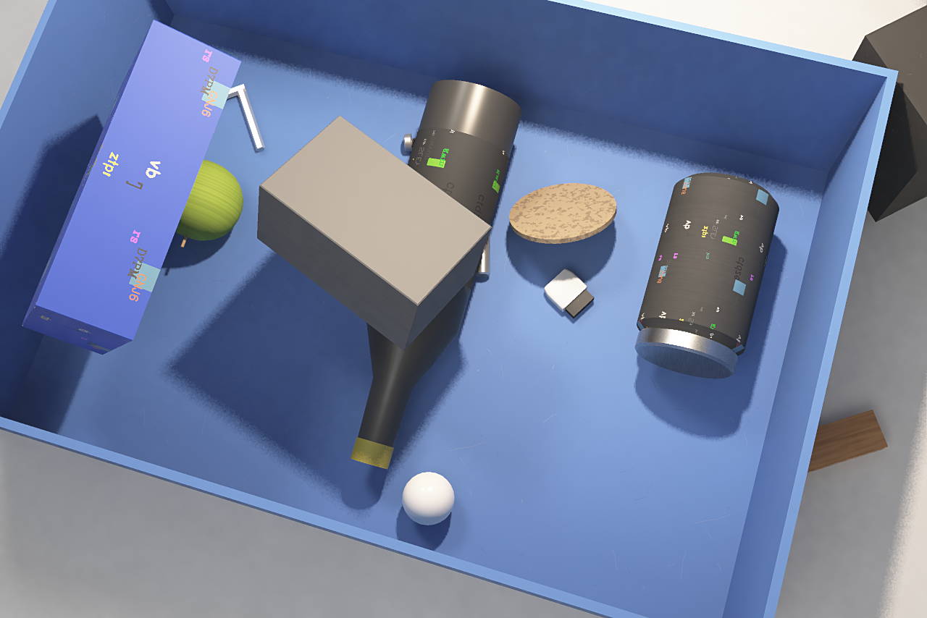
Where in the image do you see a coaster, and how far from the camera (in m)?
(563, 213), 0.876 m

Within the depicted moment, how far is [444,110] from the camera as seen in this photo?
84.8 cm

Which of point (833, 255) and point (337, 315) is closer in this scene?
point (833, 255)

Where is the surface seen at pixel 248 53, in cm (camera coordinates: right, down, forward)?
(-19.1, -22.6, 97.5)

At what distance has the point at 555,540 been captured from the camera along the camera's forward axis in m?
0.841

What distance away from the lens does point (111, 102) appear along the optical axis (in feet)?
3.034

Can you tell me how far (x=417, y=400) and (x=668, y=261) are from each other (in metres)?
0.226

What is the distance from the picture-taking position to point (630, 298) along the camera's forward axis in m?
0.887

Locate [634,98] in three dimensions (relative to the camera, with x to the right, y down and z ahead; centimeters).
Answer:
(13.7, -16.9, 88.0)

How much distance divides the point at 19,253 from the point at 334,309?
0.248 metres

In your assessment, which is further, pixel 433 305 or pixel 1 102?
pixel 1 102

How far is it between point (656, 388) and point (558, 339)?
86mm

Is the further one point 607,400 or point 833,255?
point 607,400

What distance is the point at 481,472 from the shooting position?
859mm

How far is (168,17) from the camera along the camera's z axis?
0.982 meters

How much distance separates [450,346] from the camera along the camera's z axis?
88.8cm

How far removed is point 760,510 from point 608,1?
46.1cm

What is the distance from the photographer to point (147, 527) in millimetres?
872

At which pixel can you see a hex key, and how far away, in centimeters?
(248,115), 95.1 centimeters
